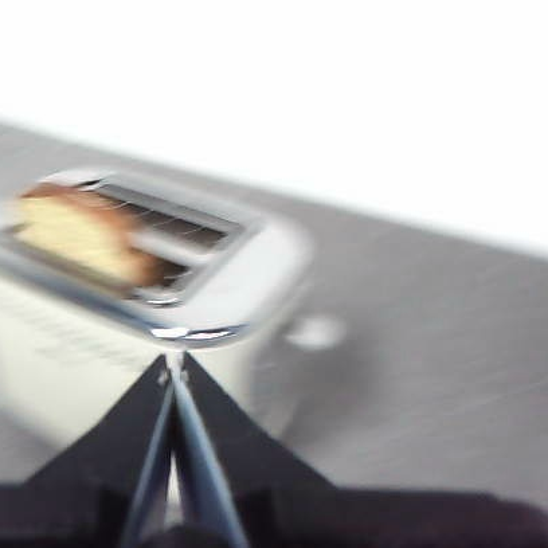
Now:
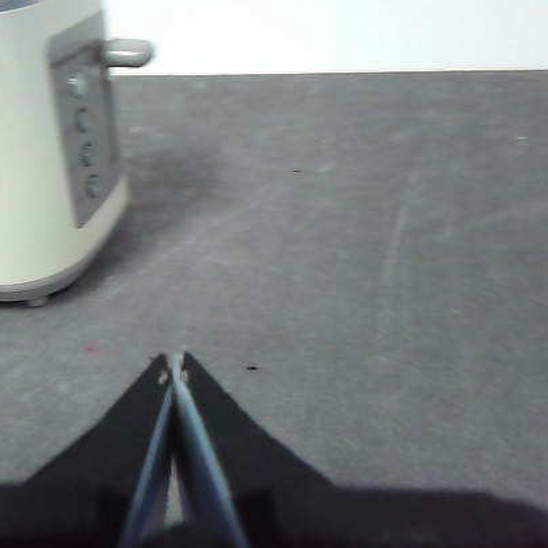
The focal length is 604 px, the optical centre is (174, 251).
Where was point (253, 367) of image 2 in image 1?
out of view
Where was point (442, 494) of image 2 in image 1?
on the gripper
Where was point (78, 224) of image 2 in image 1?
hidden
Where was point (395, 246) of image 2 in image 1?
hidden
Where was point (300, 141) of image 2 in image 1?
[474, 345]
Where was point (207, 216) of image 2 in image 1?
[364, 431]
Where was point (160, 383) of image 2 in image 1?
on the gripper
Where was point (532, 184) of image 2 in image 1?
out of view
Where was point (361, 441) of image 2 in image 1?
out of view
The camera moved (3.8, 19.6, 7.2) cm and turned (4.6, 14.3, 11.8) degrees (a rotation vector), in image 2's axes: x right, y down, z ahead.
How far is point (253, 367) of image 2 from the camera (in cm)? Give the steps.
In image 1: out of view, so can't triangulate
Depth ≈ 31.2 cm
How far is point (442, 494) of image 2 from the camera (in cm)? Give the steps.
In image 1: it moves with the camera, so can't triangulate
Depth ≈ 5.8 cm
